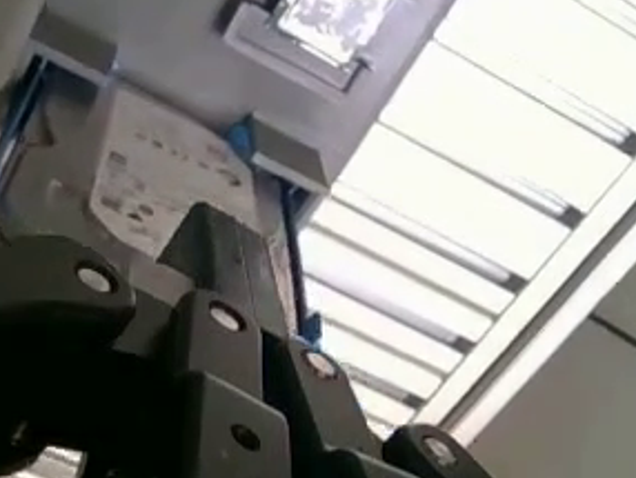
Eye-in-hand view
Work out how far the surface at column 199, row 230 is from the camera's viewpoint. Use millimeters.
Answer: It's about 152 mm away.
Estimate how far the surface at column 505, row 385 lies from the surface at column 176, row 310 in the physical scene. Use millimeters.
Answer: It comes to 356 mm.
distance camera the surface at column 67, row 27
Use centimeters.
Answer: It's 32.7 cm away.
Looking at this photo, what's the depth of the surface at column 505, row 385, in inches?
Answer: 17.8 in from the camera.
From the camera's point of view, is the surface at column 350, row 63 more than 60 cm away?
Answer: nope
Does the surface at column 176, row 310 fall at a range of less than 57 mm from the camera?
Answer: nope
